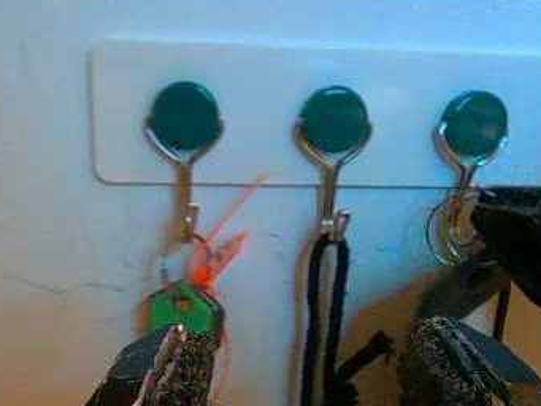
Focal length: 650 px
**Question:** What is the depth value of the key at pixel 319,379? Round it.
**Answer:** I'd estimate 0.16 m.

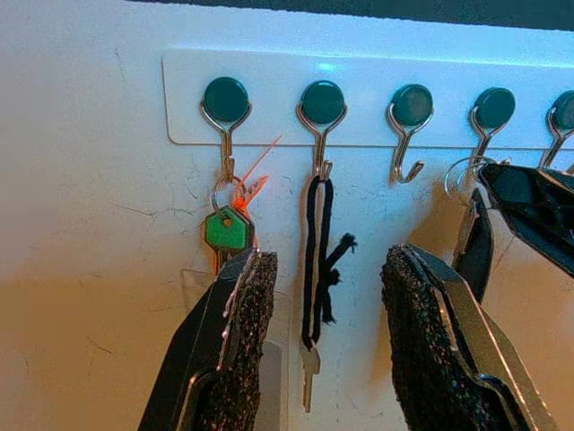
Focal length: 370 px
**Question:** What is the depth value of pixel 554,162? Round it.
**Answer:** I'd estimate 0.15 m.

